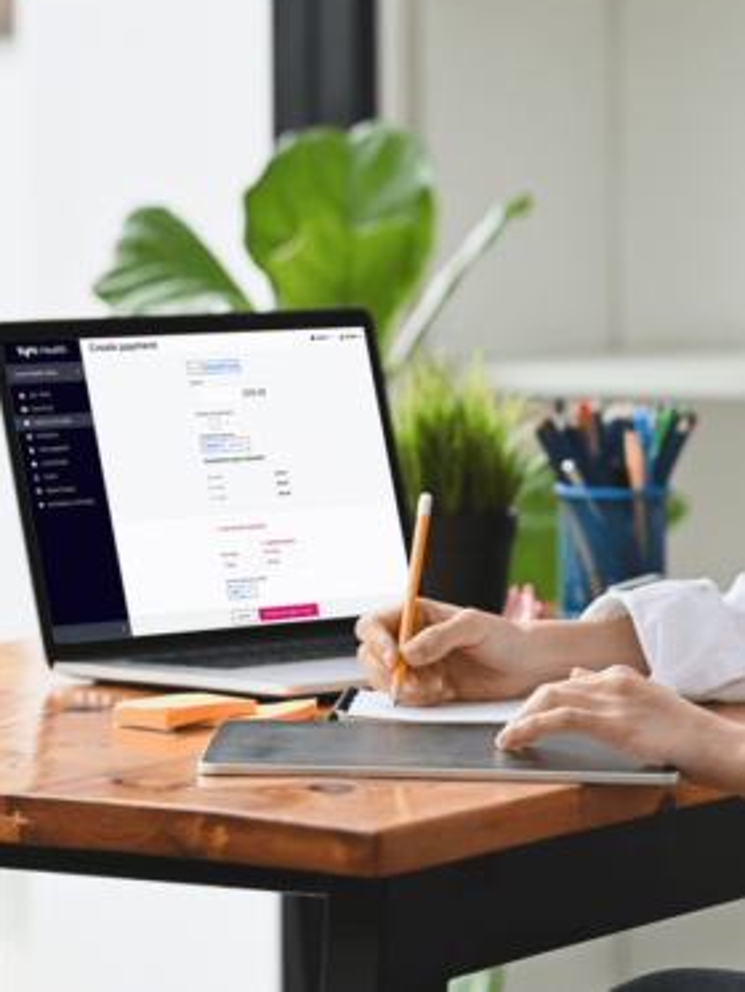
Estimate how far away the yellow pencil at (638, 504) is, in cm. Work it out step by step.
Opposite edges: (631, 428), (643, 561)
Physical span across the view ~ 10.4 cm
Span in the image = sqrt((643 - 631)**2 + (561 - 428)**2) = 134 px
Focal length ~ 4340 px
Distance from the camera = focal length * physical span / span in the image = 4340 * 10.4 / 134 = 336.8 cm
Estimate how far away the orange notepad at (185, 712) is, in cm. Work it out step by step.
Opposite edges: (113, 718), (257, 703)
Physical span across the view ~ 10.1 cm
Span in the image = sqrt((257 - 113)**2 + (718 - 703)**2) = 145 px
Distance from the camera = focal length * physical span / span in the image = 4340 * 10.1 / 145 = 302.3 cm
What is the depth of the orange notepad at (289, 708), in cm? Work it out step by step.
Opposite edges: (255, 711), (318, 707)
Physical span across the view ~ 4.4 cm
Span in the image = sqrt((318 - 255)**2 + (711 - 707)**2) = 63 px
Distance from the camera = focal length * physical span / span in the image = 4340 * 4.4 / 63 = 303.1 cm
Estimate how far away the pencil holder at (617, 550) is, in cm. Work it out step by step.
Opposite edges: (574, 485), (574, 616)
Physical span across the view ~ 10.3 cm
Span in the image = 616 - 485 = 131 px
Distance from the camera = focal length * physical span / span in the image = 4340 * 10.3 / 131 = 341.2 cm
